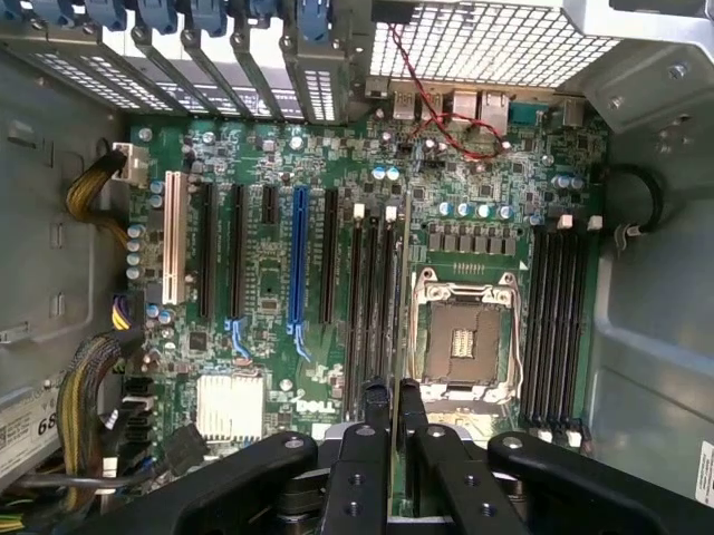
Q1. Depth reading at the spot at (524, 128)? [centimetres] Digits only.
A1. 29.5

Q2. Not the pixel distance, the real one: how far is the spot at (161, 308) from the spot at (637, 290)? [centimetres] Digits only.
A2. 30.5

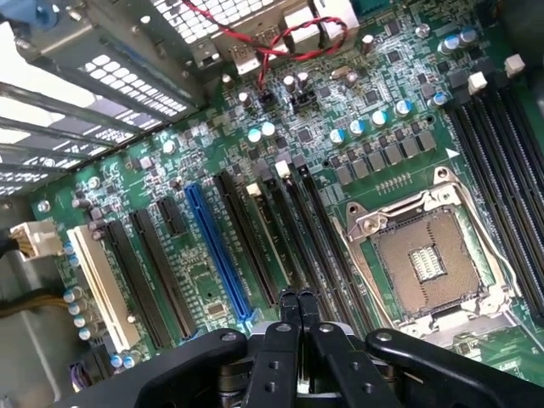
Q3. Depth reading at the spot at (280, 95)? [centimetres] Digits only.
A3. 20.7

Q4. Not the pixel distance, the real one: how far is the spot at (398, 142) from the spot at (342, 171)? [centimetres] Digits only.
A4. 3.8

